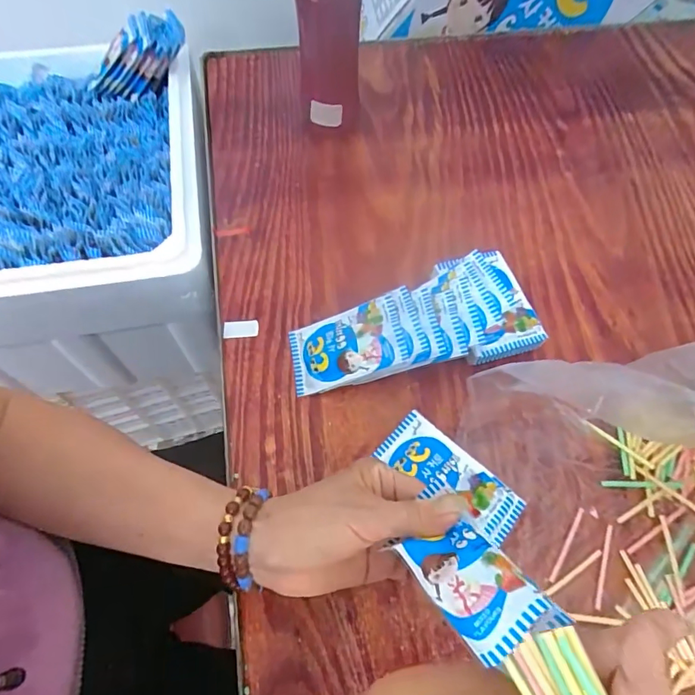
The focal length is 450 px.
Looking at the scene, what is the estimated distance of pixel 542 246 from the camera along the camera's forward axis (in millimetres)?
478

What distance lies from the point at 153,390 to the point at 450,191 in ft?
1.941

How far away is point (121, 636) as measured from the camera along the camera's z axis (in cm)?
42.4

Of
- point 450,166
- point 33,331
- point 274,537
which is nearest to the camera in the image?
point 274,537

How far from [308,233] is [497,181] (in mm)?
231

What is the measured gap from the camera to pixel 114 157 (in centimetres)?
53.4

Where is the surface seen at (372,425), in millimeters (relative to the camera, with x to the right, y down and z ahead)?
(21, 66, 384)

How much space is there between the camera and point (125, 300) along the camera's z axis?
45.7 cm

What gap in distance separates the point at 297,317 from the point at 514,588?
295 millimetres

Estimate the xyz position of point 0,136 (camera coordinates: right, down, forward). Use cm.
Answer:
(-43.1, -26.2, 56.3)

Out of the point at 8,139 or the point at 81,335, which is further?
the point at 8,139

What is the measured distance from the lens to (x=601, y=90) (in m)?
0.604

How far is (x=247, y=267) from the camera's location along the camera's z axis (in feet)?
1.522

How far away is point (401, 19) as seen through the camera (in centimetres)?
65.2

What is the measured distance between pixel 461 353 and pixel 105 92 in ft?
1.887

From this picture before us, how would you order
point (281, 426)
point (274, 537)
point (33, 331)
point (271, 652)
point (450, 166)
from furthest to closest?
point (450, 166)
point (33, 331)
point (281, 426)
point (271, 652)
point (274, 537)

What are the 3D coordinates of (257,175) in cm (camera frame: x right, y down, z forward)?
(-10.4, -19.9, 52.7)

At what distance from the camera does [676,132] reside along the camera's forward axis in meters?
0.573

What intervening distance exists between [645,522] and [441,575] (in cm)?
22.6

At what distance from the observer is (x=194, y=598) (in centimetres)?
45.8

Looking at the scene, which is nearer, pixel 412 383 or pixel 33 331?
pixel 412 383

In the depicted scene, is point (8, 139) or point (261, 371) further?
point (8, 139)
